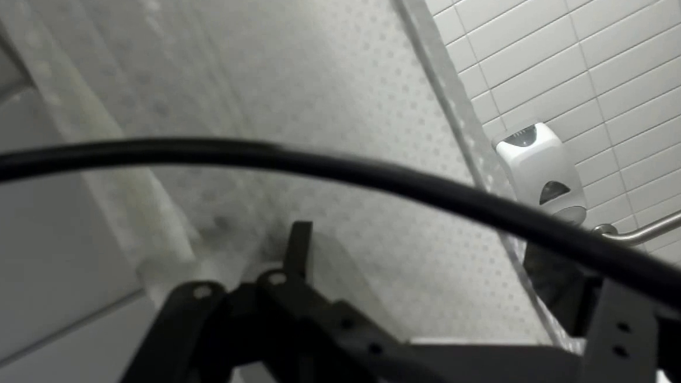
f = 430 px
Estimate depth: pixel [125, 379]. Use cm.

8.0 cm

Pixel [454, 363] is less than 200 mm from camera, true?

Yes

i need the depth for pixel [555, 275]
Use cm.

13.9 cm

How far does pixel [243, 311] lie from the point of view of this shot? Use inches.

4.3 in

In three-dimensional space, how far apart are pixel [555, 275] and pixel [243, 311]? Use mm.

100 mm

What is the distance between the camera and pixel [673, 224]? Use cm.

119.7 cm

